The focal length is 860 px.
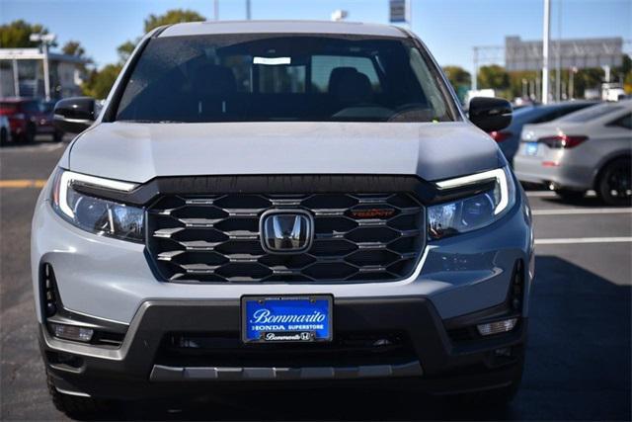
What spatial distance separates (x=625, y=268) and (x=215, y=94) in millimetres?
4602

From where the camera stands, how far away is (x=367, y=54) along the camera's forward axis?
4.82 m

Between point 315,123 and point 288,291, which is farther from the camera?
point 315,123

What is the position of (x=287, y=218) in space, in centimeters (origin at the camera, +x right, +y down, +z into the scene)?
(-10, 3, 314)

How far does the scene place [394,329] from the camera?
310 centimetres

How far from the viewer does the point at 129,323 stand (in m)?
3.11

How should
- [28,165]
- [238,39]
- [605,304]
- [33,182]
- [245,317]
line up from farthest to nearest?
[28,165] → [33,182] → [605,304] → [238,39] → [245,317]

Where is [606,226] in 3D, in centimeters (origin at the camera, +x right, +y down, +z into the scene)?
(339, 18, 998)

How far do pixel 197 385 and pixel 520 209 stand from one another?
1454 mm

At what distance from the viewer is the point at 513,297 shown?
3334 mm

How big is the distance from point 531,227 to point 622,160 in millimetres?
8904

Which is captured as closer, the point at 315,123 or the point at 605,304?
the point at 315,123

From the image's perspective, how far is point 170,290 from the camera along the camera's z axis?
3092 millimetres

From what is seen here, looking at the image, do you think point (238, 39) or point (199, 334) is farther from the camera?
point (238, 39)

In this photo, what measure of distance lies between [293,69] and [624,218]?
724cm

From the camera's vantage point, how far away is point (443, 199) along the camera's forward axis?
3242mm

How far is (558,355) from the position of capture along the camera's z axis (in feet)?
16.1

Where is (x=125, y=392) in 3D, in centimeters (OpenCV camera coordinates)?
(-73, 69, 327)

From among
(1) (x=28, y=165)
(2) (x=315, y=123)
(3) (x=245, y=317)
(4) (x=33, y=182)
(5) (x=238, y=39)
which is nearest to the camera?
(3) (x=245, y=317)

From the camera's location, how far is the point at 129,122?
13.4 ft

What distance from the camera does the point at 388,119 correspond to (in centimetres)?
419

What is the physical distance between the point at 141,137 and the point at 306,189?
0.86 m

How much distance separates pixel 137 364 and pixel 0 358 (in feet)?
7.23
